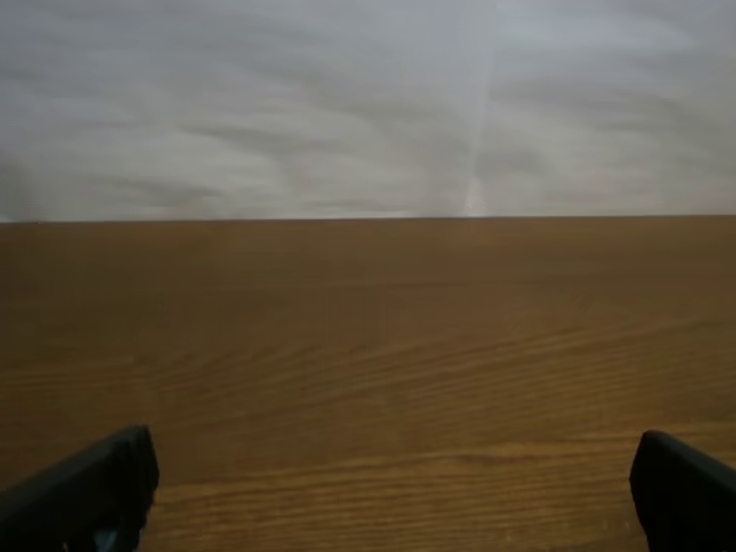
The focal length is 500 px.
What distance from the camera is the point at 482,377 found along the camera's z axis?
0.39 meters

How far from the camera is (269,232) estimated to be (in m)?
0.60

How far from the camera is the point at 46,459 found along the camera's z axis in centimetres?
30.5

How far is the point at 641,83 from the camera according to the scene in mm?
612

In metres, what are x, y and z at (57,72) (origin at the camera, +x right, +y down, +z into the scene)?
(-0.307, -0.201, 0.502)

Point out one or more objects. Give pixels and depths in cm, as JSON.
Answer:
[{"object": "pale wall", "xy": [399, 92], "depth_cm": 57.5}, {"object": "wooden tabletop", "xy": [367, 338], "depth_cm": 42.8}]

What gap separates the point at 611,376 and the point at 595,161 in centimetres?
36.8

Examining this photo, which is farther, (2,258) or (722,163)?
(722,163)

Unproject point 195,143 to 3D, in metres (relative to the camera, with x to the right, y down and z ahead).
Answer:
(-0.192, -0.148, 0.563)

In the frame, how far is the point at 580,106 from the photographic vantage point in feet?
2.02

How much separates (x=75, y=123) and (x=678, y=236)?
0.75m

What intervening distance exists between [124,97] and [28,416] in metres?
0.34

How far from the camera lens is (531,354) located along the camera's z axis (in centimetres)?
41.9

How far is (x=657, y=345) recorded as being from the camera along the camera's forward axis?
1.442 feet

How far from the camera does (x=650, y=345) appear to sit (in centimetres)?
43.9

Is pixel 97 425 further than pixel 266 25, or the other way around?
pixel 266 25

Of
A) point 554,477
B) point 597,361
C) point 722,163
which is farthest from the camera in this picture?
point 722,163

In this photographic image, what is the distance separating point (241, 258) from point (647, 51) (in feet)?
1.79
